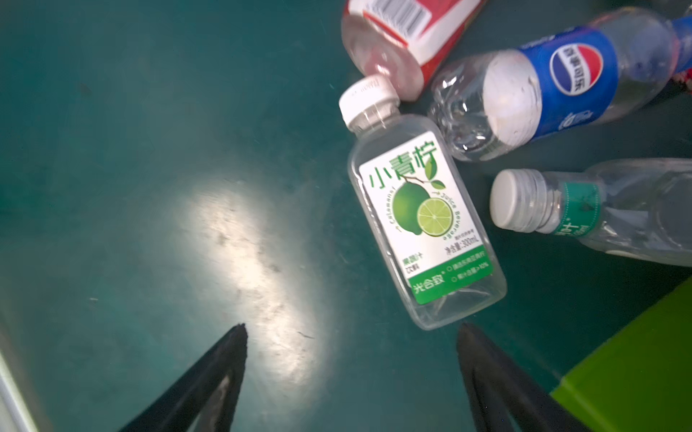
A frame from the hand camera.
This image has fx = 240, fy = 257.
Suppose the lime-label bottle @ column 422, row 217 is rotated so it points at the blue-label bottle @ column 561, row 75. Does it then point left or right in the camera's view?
right
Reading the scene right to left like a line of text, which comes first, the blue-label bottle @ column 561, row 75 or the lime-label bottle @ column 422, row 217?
the blue-label bottle
